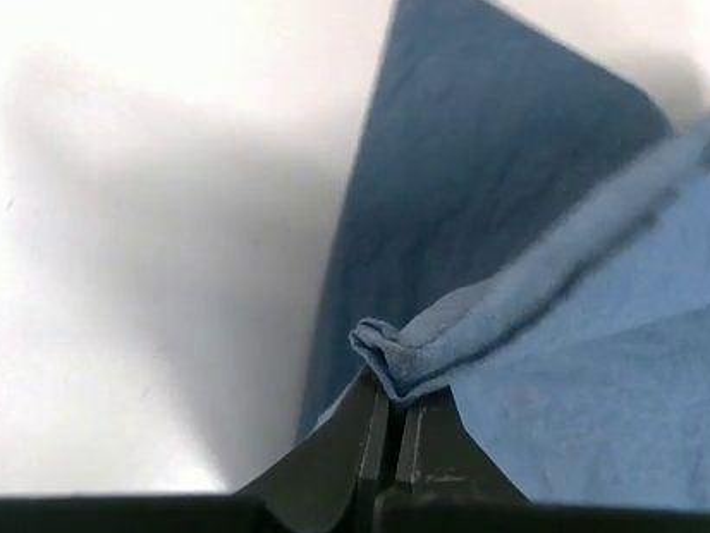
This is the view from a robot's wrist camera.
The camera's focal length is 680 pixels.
What is the distance between the camera and the surface at (690, 363)?
430 millimetres
Compute the depth of the surface at (336, 21) in camera coordinates.
388 millimetres
Please report the distance between the lens and the surface at (618, 52).
484 millimetres
200 millimetres — is the surface at (107, 286) closer than that to the camera? Yes or no?
No
What's the depth of the surface at (109, 520) in this frame?
35 millimetres
how far is the surface at (618, 52) from the surface at (107, 286) in real life
380 millimetres
